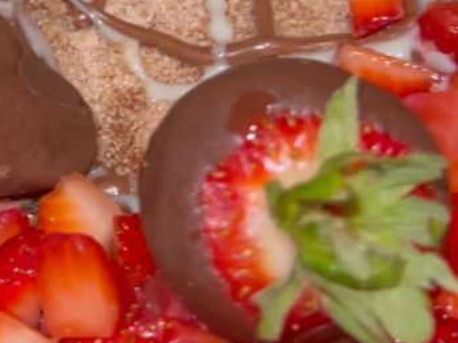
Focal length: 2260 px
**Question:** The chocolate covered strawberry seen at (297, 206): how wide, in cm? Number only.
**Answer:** 4.4

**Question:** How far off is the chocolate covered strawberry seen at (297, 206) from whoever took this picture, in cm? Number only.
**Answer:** 28.3

